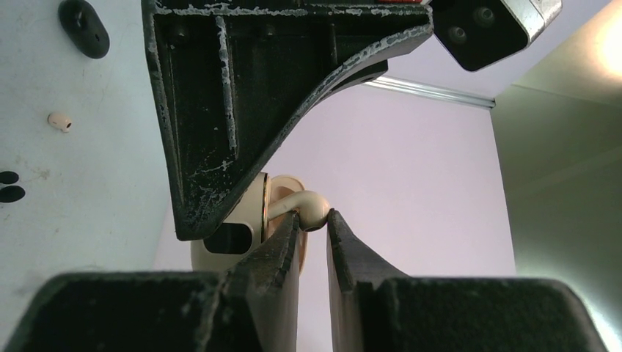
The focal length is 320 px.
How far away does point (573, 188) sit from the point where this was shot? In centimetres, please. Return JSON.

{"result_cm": 147.3}

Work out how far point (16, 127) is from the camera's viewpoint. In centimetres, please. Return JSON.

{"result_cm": 27.4}

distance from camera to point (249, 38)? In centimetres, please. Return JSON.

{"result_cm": 11.3}

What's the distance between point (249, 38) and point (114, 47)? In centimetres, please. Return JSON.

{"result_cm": 40.8}

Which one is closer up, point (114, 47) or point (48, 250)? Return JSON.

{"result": "point (48, 250)"}

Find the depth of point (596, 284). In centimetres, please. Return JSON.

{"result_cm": 134.0}

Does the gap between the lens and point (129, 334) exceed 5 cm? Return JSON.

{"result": false}

